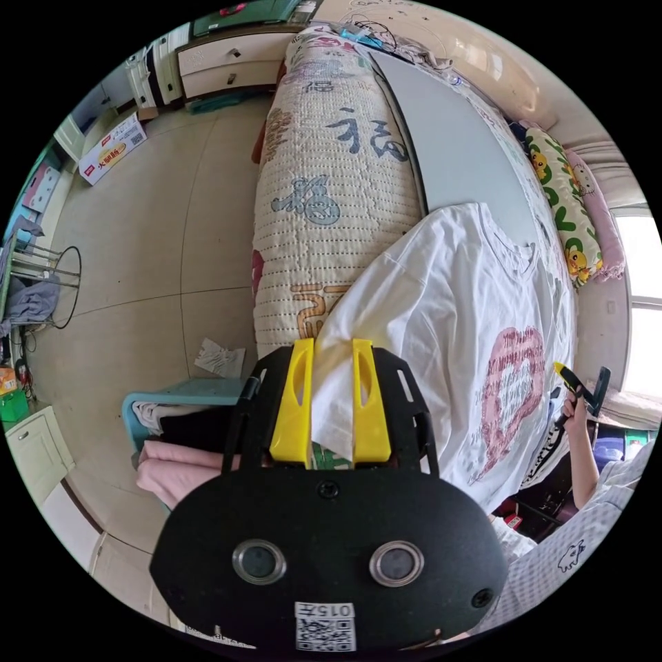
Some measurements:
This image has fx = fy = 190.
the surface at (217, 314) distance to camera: 62.0 cm
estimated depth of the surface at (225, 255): 61.0 cm
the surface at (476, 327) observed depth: 22.8 cm
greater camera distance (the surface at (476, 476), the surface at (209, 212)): the surface at (209, 212)
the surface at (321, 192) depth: 19.3 cm
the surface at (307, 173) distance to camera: 18.9 cm
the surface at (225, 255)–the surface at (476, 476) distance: 96.9 cm
